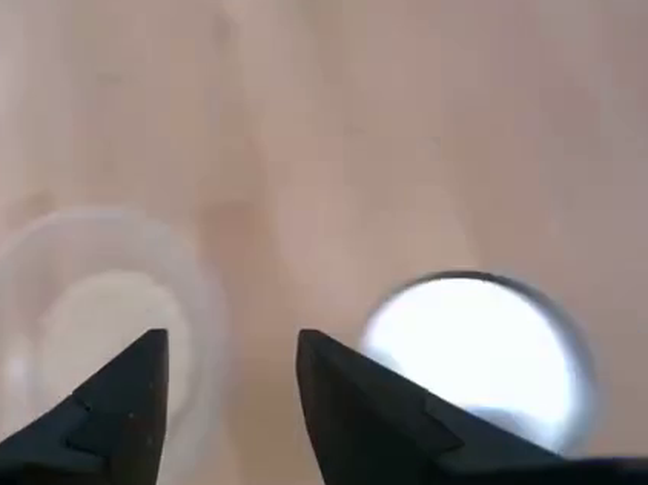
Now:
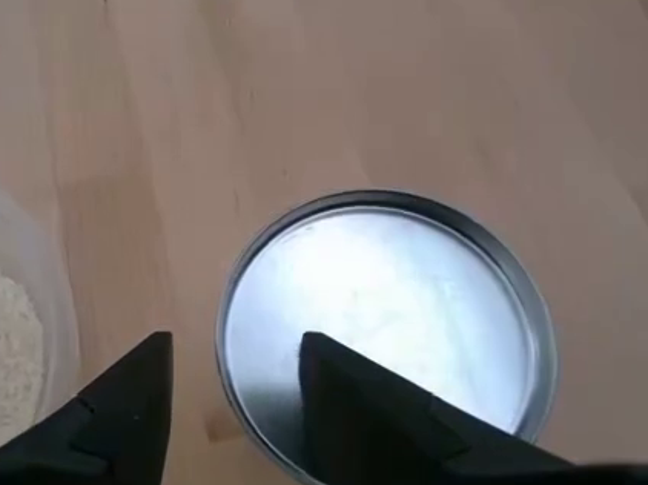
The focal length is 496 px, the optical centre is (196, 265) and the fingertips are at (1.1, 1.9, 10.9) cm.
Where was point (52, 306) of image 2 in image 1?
[197, 310]
